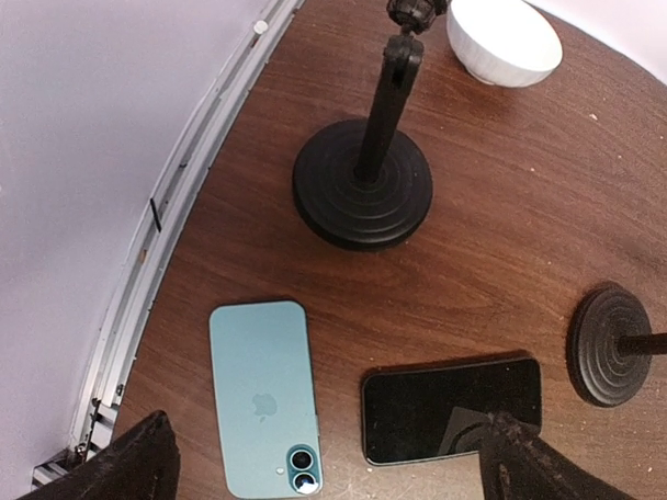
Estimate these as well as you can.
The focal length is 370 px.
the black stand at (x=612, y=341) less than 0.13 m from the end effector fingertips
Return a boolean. false
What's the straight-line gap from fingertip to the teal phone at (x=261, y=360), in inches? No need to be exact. 7 in
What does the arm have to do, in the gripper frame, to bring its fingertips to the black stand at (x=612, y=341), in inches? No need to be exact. right by 10 in; down by 4 in; forward by 5 in
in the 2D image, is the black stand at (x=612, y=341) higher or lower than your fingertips higher
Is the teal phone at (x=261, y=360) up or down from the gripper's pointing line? down
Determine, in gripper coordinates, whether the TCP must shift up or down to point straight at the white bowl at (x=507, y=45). up
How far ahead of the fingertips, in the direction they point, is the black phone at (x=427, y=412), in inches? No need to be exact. 4 in
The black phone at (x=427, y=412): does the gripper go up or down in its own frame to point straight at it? down
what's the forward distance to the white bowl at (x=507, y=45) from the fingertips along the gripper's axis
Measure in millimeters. 297 mm
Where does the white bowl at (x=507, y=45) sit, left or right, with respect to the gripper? right
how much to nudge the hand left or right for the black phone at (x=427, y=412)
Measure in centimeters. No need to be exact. right by 7 cm
